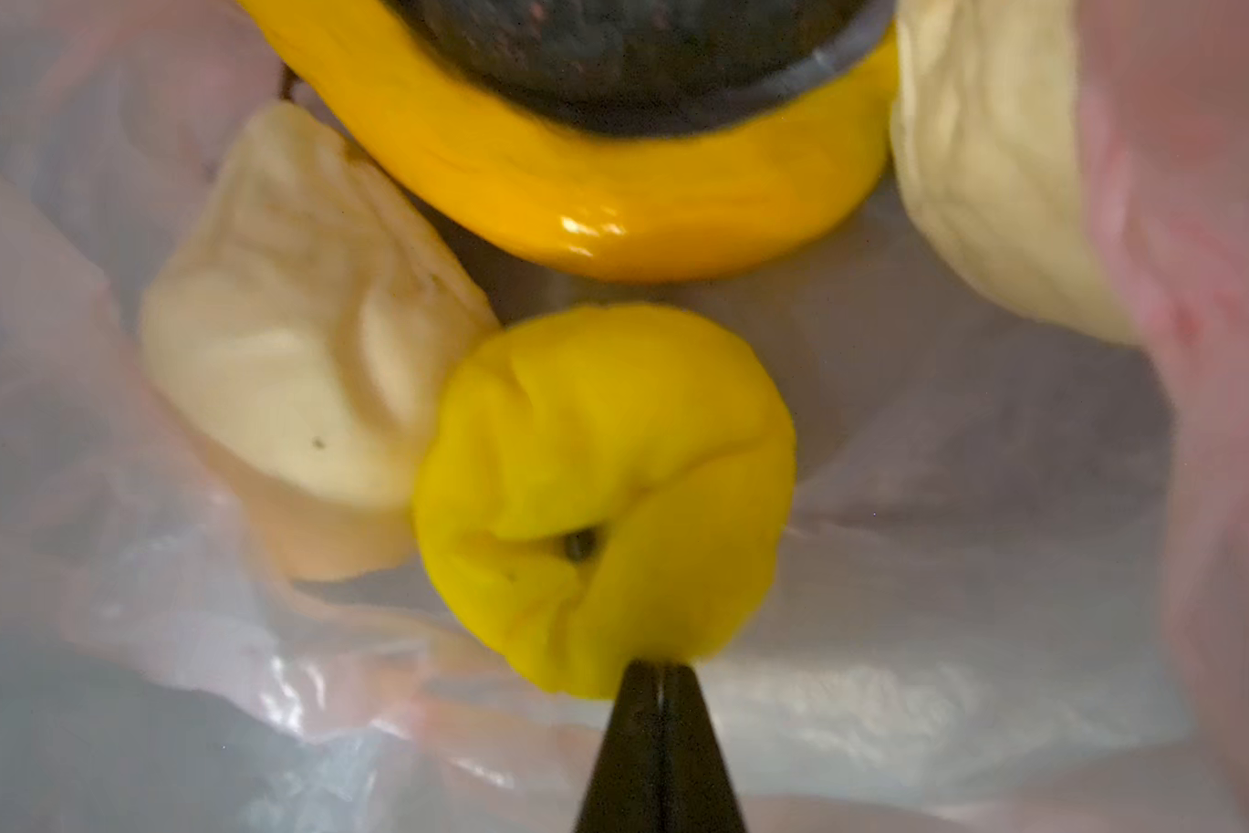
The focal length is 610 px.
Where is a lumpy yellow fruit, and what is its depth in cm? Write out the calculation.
Position in the image: (602, 503)
Edge pixels: (427, 454), (778, 540)
Size in the image = sqrt((778 - 427)**2 + (540 - 454)**2) = 361 px
Actual size ~ 6.4 cm
Distance from the camera = focal length * actual size / size in the image = 610 * 6.4 / 361 = 10.8 cm
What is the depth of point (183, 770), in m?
0.192
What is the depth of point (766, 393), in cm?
10.8
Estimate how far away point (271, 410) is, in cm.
10.9
